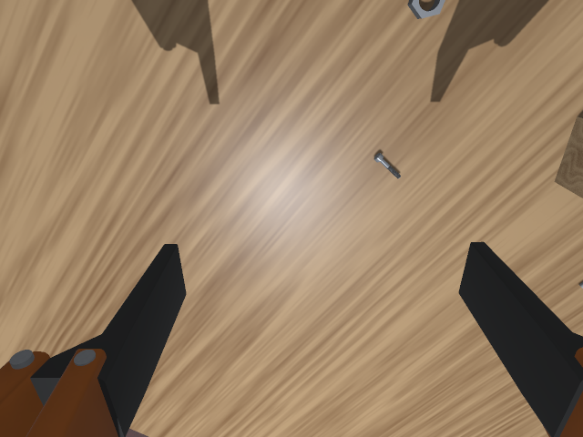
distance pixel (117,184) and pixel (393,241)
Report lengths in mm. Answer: 197
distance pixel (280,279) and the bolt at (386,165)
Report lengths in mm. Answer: 118
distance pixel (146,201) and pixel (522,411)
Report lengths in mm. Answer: 388
